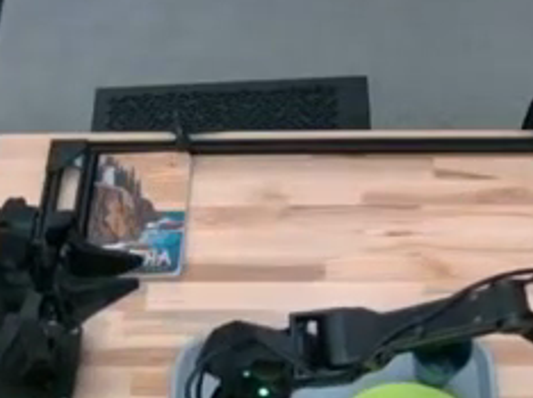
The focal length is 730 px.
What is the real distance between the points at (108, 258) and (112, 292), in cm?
5.0
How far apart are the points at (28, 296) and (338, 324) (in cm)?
30.9
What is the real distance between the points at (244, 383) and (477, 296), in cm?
29.6
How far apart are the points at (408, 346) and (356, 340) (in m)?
0.06
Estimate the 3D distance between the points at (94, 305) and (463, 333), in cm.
36.9
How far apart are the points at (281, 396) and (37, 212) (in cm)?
33.9
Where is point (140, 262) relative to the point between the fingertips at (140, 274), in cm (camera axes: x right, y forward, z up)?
-0.4, 1.3, 1.1
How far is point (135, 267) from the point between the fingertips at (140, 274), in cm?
1.9
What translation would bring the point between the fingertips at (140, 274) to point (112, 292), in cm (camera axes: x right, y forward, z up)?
-1.9, -2.6, -1.7
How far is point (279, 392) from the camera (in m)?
0.84
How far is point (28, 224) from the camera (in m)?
0.67
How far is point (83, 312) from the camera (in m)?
0.70
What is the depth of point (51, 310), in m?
0.67
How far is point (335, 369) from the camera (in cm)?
77.3
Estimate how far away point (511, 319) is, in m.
0.72
